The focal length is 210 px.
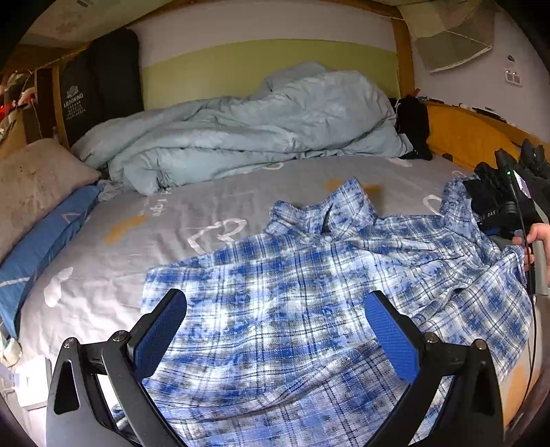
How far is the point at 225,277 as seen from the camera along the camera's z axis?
0.279m

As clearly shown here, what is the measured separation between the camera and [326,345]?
188mm

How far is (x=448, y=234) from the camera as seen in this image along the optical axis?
28.0cm

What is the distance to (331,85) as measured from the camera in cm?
58.2

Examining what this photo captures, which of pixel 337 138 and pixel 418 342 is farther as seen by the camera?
pixel 337 138

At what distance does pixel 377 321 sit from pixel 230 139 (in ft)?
1.977

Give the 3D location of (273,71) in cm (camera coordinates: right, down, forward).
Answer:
(0.0, -73.6, 78.0)

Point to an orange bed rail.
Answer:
[463,134]

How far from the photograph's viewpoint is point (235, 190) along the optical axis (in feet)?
1.781

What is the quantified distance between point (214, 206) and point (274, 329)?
1.158 feet

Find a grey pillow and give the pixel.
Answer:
(34, 182)

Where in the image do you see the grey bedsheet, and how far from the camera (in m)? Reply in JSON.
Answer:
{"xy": [144, 234], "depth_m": 0.411}

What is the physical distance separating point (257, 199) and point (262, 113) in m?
0.360

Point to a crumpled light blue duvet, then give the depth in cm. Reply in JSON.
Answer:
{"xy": [248, 127], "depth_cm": 63.2}

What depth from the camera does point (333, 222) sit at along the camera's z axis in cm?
35.0

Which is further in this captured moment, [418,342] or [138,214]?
[138,214]

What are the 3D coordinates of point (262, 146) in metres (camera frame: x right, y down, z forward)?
(-0.035, -0.249, 0.602)

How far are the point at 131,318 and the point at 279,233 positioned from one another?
26.4cm

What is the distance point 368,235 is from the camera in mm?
321

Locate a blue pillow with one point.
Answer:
(45, 248)

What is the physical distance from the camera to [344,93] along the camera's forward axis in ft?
1.907
